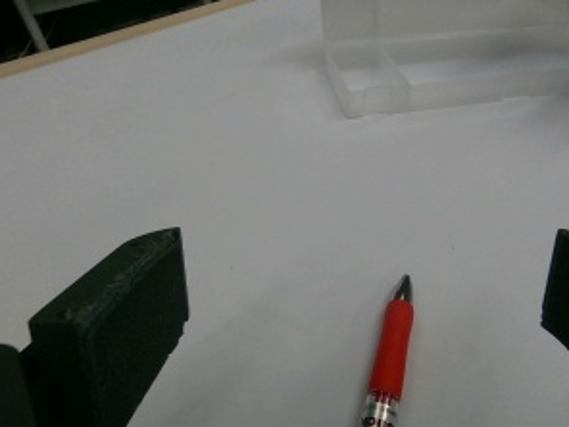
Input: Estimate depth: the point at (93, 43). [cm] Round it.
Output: About 41 cm.
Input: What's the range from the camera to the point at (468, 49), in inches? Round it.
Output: Roughly 14 in from the viewpoint.
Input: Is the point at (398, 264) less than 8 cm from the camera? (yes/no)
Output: no
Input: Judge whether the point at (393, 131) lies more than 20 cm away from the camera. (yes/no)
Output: yes
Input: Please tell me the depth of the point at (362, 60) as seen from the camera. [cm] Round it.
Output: Estimated at 34 cm.
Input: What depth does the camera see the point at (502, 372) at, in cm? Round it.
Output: I'd say 15 cm.
